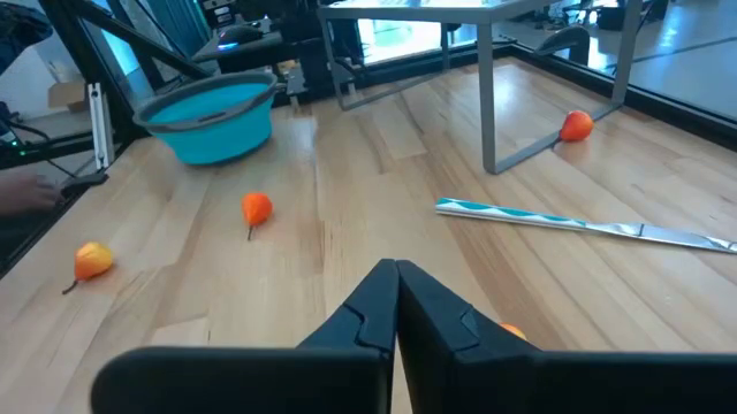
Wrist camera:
How far does the camera sit from point <665, 18>?
A) 364.4 cm
B) 216.1 cm
C) 614.7 cm
D) 1036.7 cm
A)
Compute the depth of point <124, 125> in camera coordinates.
A) 67.1 cm
B) 46.9 cm
C) 23.0 cm
D) 32.8 cm
A)
how far point <232, 185> from point <665, 18>
A) 325.3 cm
B) 482.8 cm
B)
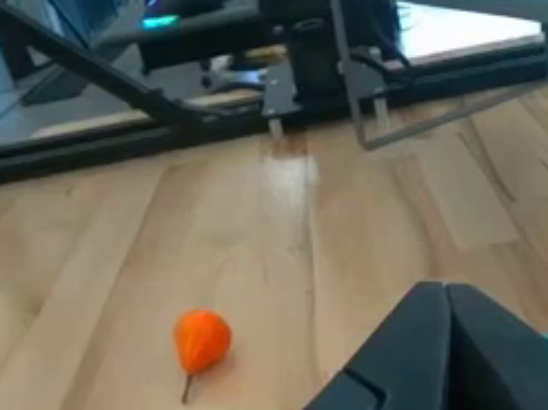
How far does the camera sit from point <5, 224>?
A) 114.5 cm
B) 67.1 cm
B)
Compute the depth of point <25, 313> in camera coordinates.
A) 51.1 cm
B) 32.6 cm
C) 20.7 cm
D) 13.2 cm
A)
how far point <449, 111> from point <289, 267>
A) 59.4 cm
B) 28.3 cm
B)
